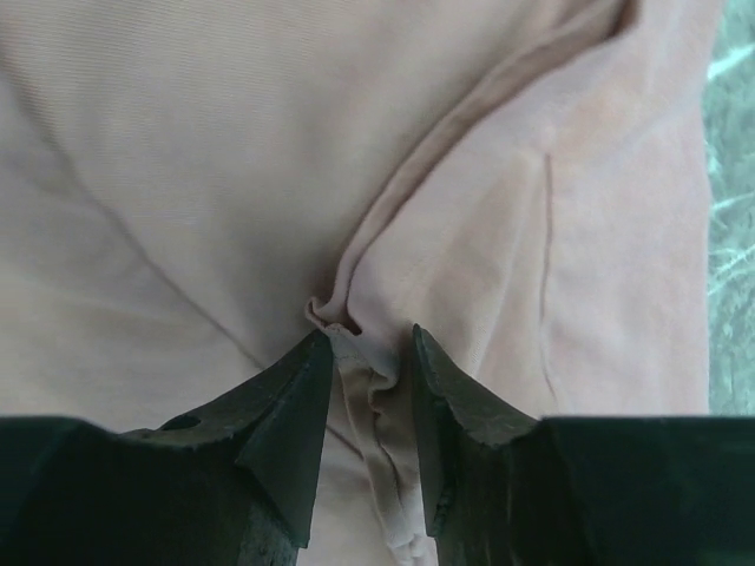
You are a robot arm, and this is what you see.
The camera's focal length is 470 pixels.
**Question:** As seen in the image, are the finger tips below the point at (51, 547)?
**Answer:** no

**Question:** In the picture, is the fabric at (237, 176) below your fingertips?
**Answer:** no

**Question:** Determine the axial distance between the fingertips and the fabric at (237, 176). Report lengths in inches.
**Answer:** 0.5

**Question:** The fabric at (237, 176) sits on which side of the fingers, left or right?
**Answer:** left

